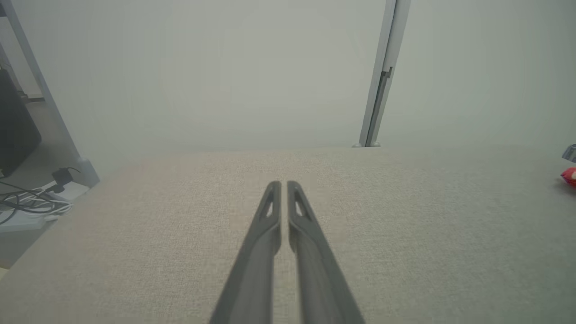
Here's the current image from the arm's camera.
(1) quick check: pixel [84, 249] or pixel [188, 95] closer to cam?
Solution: pixel [84, 249]
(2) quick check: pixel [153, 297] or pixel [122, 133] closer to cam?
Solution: pixel [153, 297]
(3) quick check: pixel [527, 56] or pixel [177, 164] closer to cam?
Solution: pixel [177, 164]
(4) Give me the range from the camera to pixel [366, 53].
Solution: ~66.8 cm
